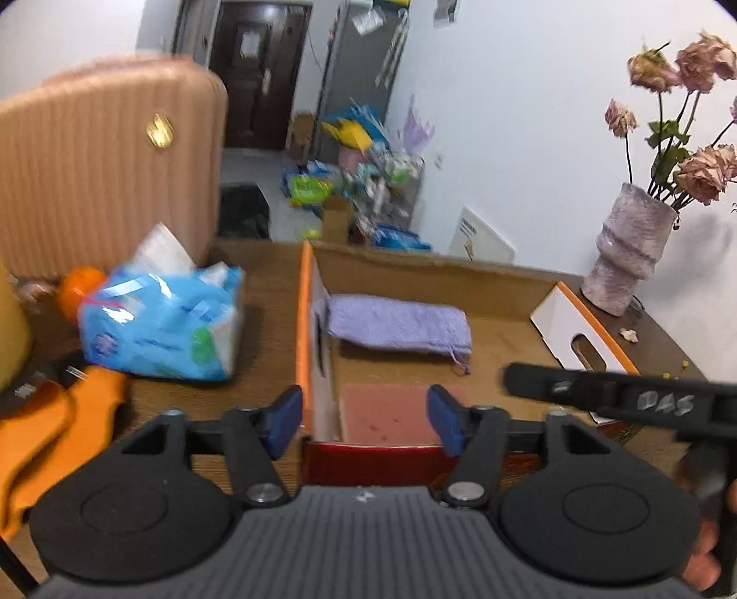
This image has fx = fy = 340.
the surface at (399, 188) depth	1.892 metres.
camera depth of the surface at (405, 392)	0.250 metres.
the surface at (620, 328) depth value	0.498 metres.
larger camera distance the surface at (345, 481) or the surface at (325, 51)	The surface at (325, 51).
